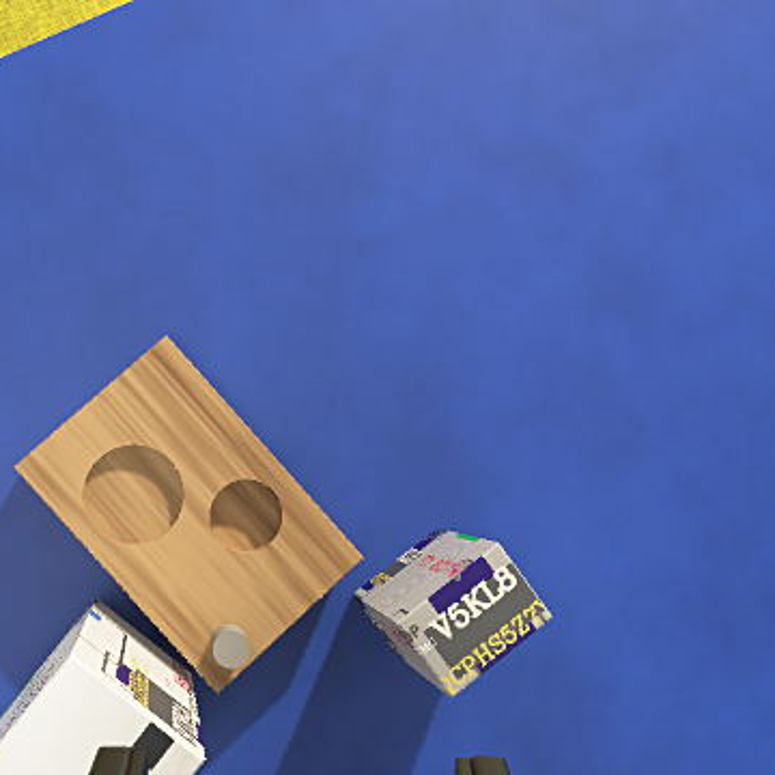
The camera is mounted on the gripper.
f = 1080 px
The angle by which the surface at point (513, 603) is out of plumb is 90 degrees.
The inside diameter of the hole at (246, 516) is 0.028 m.
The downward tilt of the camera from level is 77 degrees.
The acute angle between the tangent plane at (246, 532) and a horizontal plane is 0 degrees.
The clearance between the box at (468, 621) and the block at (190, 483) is 0.014 m.
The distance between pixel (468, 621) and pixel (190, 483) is 0.117 m.
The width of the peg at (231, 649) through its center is 0.014 m.
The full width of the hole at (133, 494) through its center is 0.038 m.
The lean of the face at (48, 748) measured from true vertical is 90 degrees.
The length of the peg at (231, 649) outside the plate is 0.017 m.
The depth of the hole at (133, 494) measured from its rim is 0.006 m.
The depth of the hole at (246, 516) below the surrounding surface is 0.011 m.
